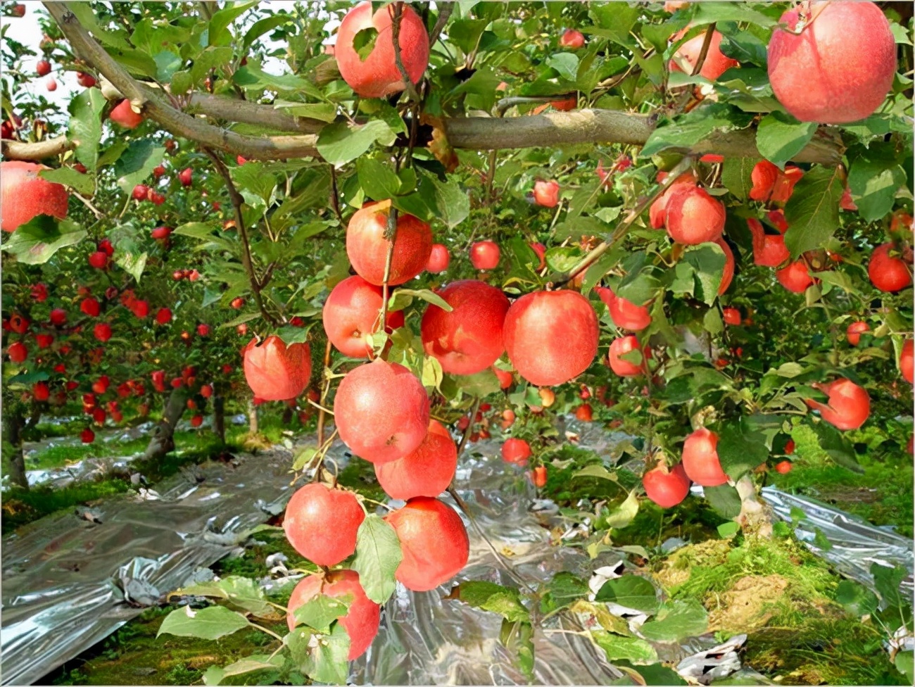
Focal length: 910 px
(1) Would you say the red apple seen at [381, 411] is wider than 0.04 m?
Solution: Yes.
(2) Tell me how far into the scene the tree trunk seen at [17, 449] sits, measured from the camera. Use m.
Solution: 3.996 m.
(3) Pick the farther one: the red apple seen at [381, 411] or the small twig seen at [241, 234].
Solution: The small twig.
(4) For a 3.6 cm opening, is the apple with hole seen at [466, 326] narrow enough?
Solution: No.
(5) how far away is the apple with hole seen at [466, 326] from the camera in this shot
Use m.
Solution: 0.796 m.
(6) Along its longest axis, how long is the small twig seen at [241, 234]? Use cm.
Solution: 17.4 cm.
